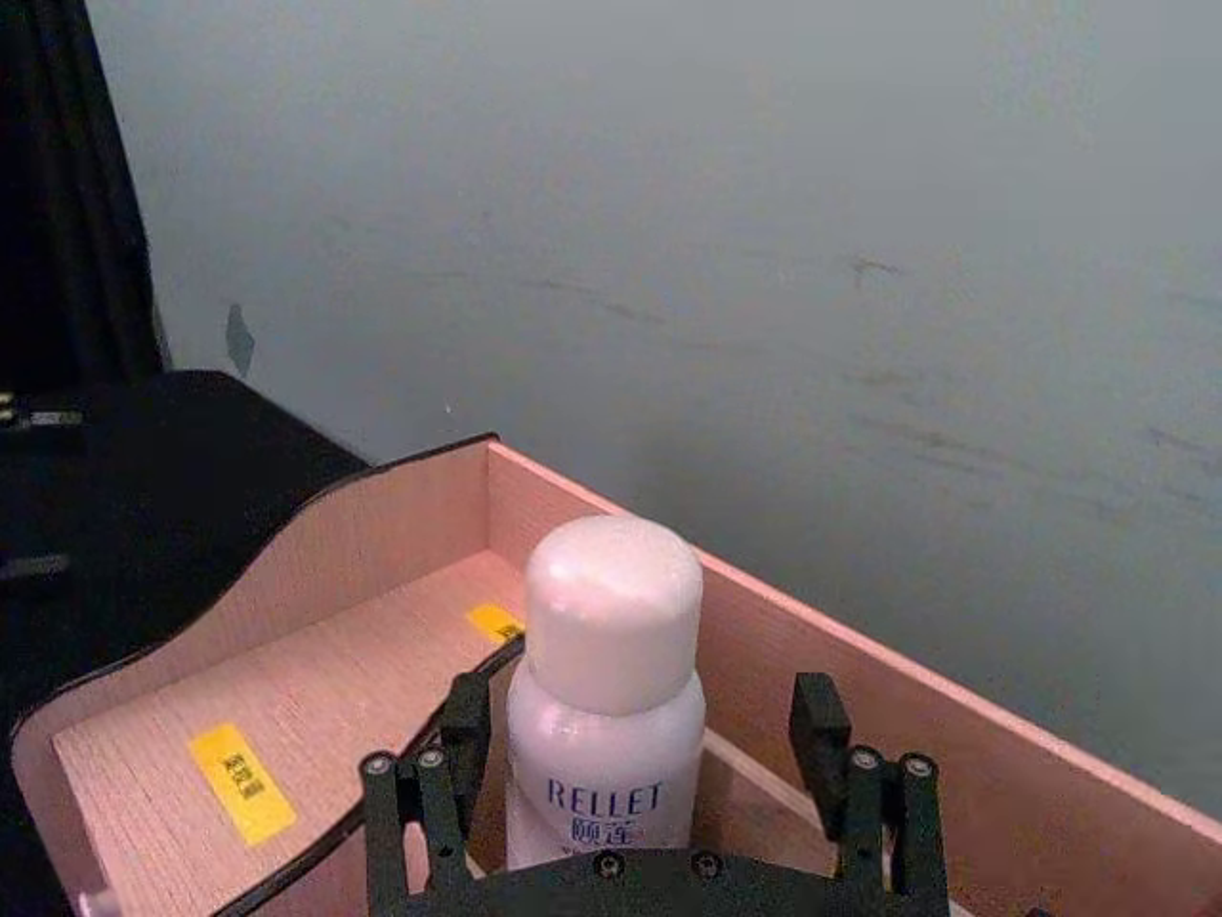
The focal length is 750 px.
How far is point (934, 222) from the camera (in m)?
0.26
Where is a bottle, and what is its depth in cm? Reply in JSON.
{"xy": [604, 711], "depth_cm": 14.4}
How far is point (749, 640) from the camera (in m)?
0.24
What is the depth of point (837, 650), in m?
0.22
